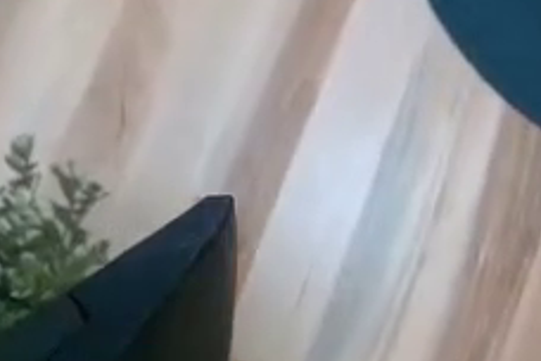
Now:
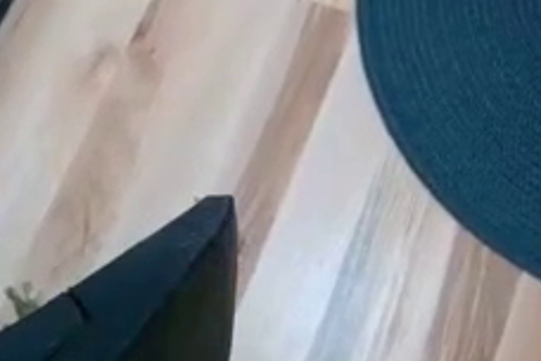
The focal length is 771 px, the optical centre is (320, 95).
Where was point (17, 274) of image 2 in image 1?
[59, 153]
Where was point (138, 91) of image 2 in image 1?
out of view
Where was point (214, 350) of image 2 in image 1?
on the gripper
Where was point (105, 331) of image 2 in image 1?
on the gripper
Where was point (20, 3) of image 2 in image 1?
out of view
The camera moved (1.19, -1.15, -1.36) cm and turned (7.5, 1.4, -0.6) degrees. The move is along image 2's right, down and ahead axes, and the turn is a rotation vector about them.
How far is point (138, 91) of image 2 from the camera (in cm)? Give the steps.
In image 1: out of view, so can't triangulate
Depth ≈ 47.1 cm
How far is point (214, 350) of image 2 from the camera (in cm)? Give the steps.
In image 1: it moves with the camera, so can't triangulate
Depth ≈ 9.1 cm
